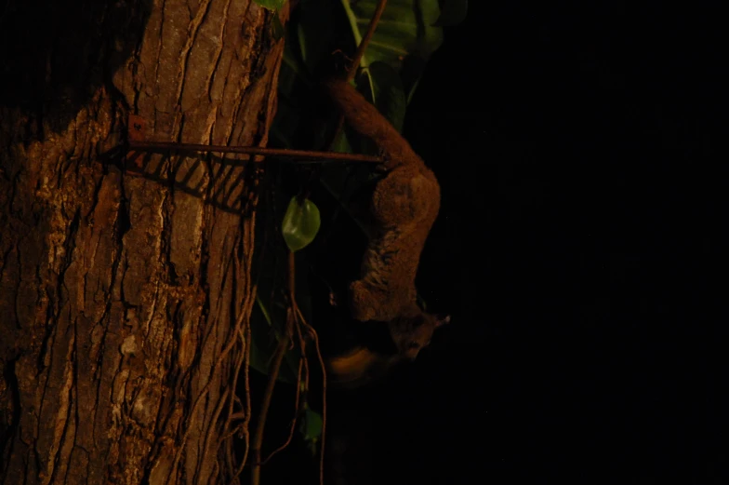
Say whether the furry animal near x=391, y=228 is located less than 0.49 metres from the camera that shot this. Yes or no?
no
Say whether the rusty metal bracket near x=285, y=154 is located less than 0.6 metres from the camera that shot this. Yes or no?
no
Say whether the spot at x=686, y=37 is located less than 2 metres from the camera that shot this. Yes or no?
yes
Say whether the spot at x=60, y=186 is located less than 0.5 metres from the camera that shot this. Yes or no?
no
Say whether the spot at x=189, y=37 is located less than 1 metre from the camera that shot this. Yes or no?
yes
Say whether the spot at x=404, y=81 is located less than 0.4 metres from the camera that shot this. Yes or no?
no
